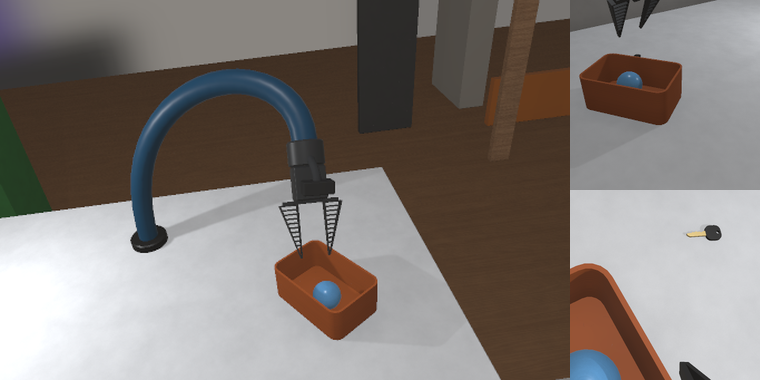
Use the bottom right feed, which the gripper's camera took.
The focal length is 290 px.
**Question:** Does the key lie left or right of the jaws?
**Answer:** Right

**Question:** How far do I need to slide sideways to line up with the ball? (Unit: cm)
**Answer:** Left 2.3 cm

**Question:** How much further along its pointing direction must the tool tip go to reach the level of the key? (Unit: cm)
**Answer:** Approx. 21.0 cm

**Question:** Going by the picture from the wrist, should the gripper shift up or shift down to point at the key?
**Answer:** Up

